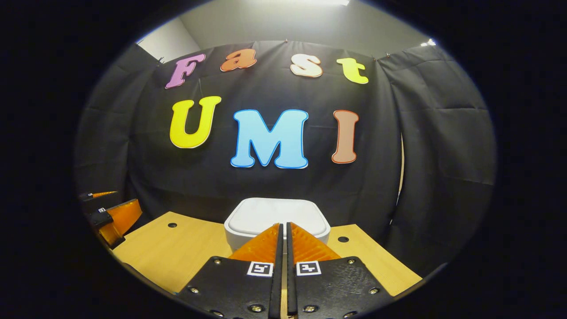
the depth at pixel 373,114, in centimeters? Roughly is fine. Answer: 62
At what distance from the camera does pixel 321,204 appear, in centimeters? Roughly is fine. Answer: 65
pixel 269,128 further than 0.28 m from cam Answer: Yes.
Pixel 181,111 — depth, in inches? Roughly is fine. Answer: 21
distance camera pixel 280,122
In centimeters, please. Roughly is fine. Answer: 57
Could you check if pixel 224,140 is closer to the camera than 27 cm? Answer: No.
